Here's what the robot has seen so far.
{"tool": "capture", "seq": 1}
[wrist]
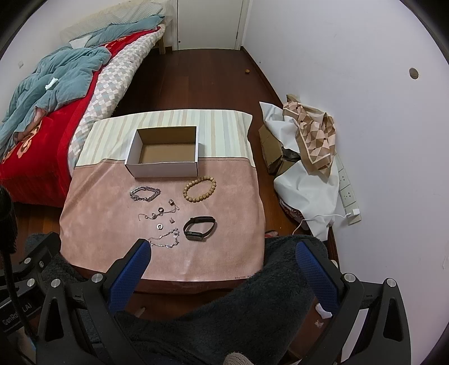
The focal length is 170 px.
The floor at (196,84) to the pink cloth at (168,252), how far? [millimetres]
1465

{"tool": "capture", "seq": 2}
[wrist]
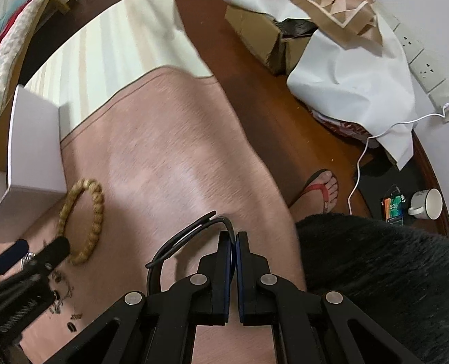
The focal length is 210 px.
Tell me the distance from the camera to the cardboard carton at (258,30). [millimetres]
470

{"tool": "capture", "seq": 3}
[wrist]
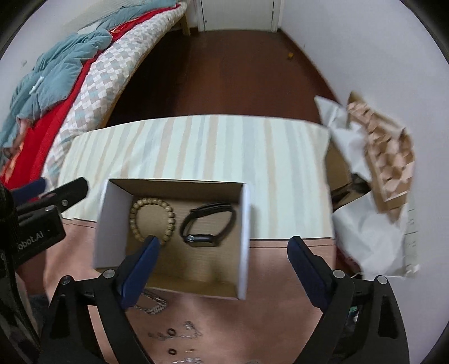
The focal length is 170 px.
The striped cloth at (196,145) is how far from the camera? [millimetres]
277

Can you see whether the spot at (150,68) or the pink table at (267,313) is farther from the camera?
spot at (150,68)

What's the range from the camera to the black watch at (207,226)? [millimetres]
232

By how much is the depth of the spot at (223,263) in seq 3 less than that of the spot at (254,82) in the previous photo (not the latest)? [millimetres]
392

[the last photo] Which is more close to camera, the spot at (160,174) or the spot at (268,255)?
spot at (268,255)

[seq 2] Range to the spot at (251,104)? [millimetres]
599

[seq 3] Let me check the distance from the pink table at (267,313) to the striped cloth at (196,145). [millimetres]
280

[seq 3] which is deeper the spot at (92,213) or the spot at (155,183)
spot at (92,213)

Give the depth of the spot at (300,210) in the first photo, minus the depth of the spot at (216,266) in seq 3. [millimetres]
507

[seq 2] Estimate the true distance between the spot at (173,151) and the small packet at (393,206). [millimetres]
624

